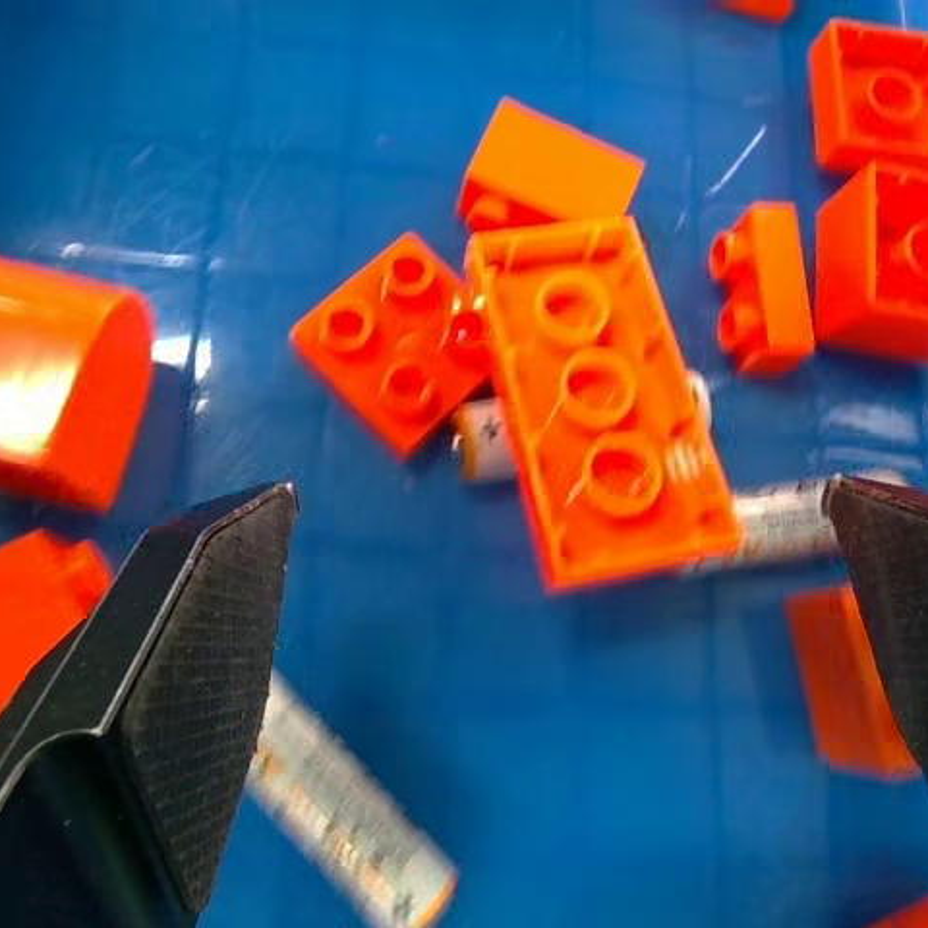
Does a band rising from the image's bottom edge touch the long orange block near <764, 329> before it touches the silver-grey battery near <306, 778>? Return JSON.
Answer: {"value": "no"}
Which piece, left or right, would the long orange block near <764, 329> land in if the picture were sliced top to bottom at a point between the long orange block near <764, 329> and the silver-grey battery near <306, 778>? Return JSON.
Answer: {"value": "right"}
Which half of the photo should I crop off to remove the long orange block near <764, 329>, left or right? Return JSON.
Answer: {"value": "right"}
